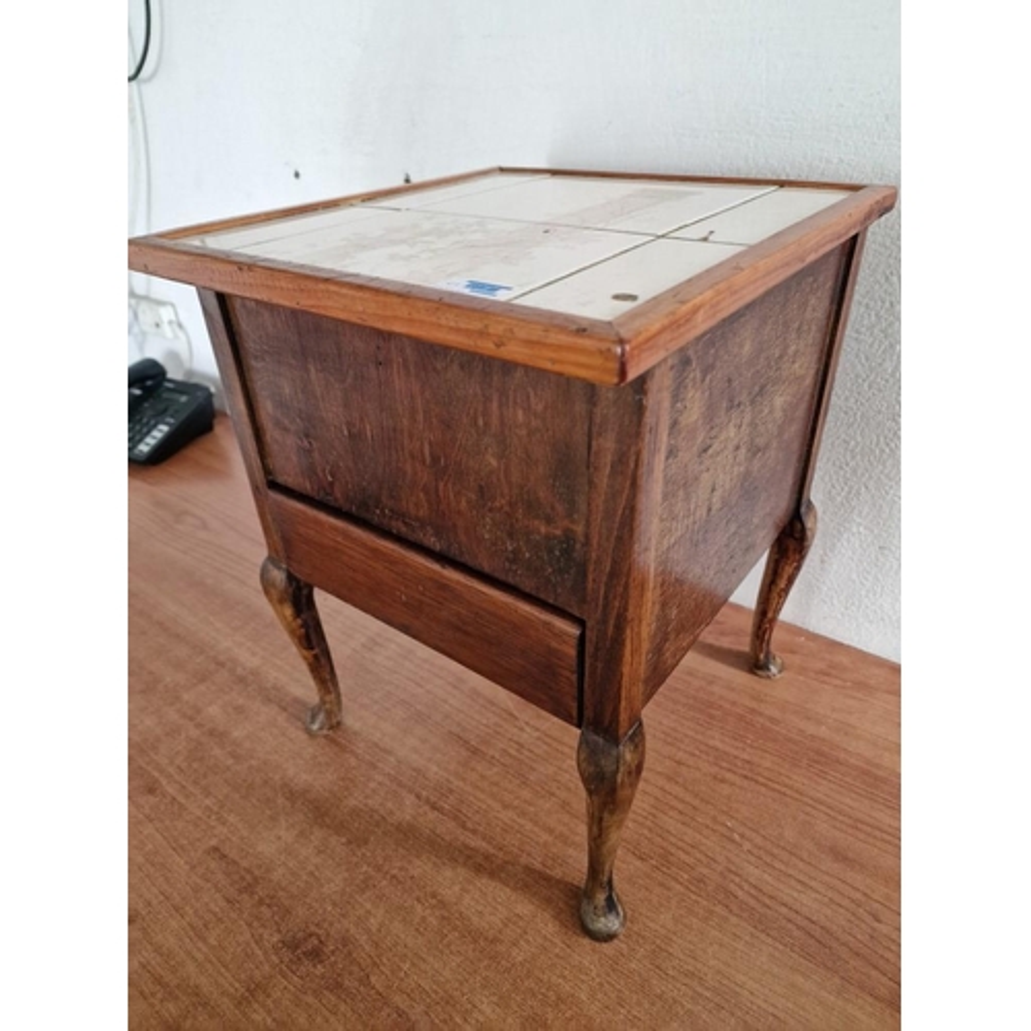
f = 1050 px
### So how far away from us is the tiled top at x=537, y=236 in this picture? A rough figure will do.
~66 centimetres

